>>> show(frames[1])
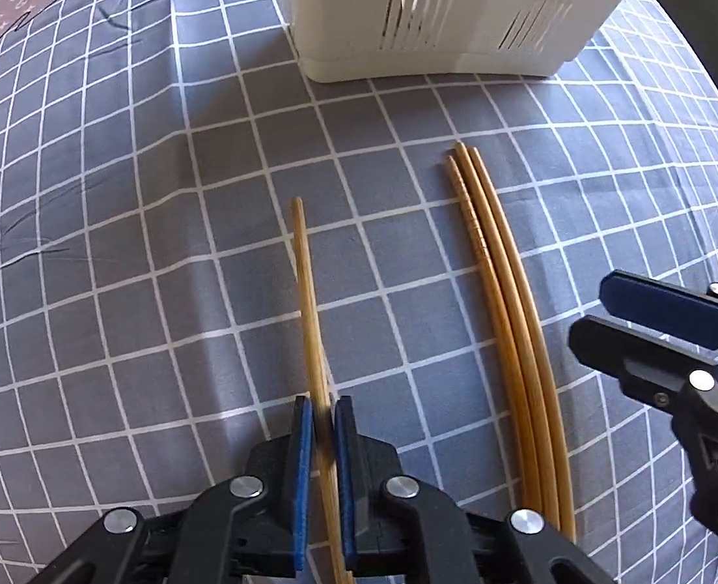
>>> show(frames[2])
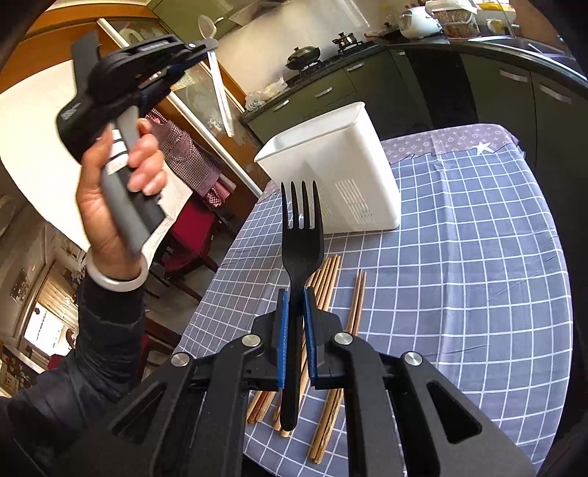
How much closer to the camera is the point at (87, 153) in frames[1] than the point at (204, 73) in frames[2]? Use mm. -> 1233 mm
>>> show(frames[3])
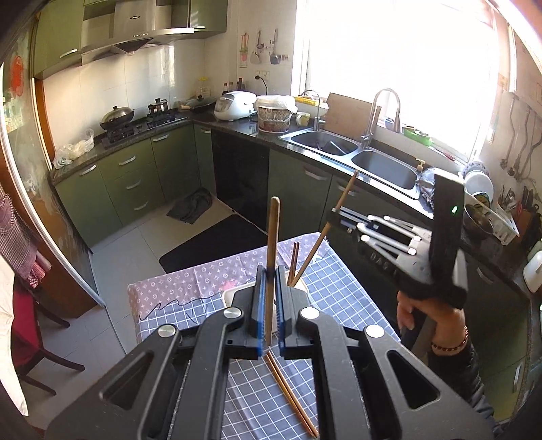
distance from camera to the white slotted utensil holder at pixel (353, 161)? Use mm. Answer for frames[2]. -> 221 mm
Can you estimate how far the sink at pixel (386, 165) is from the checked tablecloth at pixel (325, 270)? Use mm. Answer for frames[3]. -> 852 mm
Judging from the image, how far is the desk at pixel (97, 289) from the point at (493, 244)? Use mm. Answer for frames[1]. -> 152 mm
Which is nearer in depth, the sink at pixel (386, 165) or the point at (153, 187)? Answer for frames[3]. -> The sink at pixel (386, 165)
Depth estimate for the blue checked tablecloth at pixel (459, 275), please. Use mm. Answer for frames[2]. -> 196 mm
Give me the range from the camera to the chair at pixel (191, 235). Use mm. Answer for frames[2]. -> 1345 mm
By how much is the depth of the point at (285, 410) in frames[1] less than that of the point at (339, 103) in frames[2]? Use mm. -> 1347 mm
